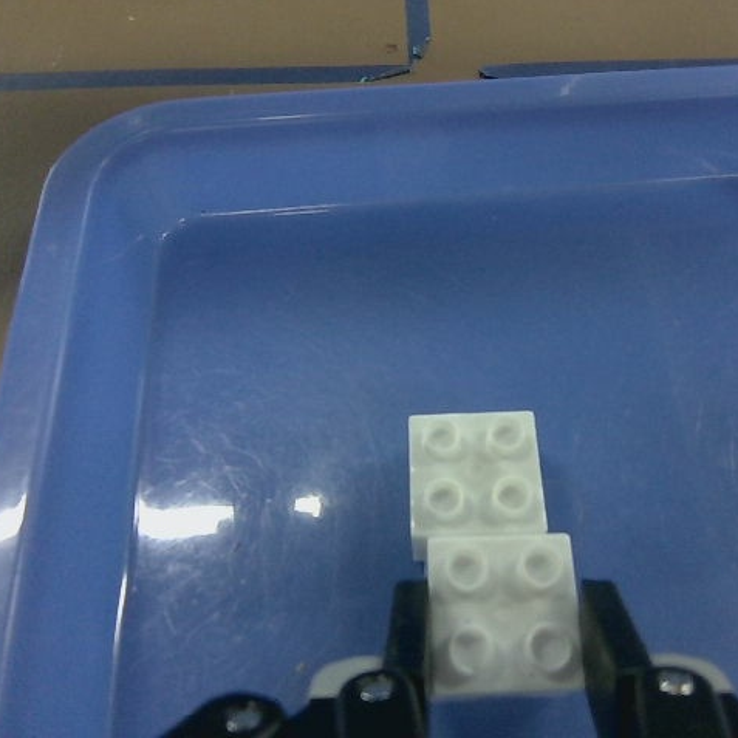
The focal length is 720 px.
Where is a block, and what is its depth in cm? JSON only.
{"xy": [474, 460], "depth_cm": 17.7}
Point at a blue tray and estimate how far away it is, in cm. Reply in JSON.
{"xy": [684, 265], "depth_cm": 23.7}
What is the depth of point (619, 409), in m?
0.21
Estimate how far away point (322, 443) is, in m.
0.20
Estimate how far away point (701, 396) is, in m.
0.21
